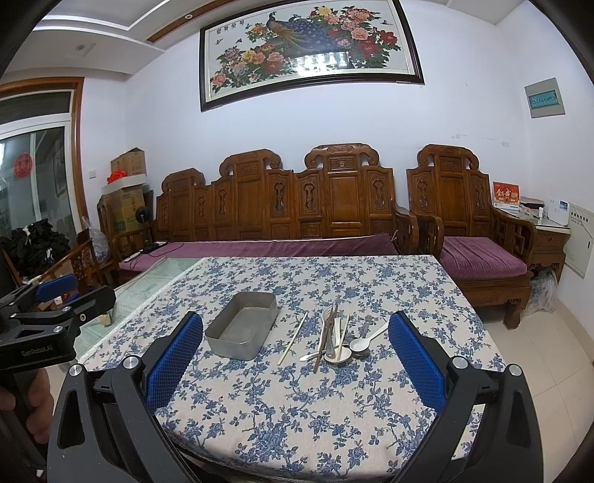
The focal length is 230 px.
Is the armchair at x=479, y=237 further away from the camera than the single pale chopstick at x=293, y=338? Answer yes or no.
yes
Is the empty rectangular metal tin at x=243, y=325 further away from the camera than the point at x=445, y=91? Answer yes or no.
no
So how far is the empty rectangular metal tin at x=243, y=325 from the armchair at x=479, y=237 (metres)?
about 1.590m
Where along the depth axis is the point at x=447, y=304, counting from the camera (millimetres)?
about 534mm
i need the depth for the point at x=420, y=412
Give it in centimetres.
about 27.0cm
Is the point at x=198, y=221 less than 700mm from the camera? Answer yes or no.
no
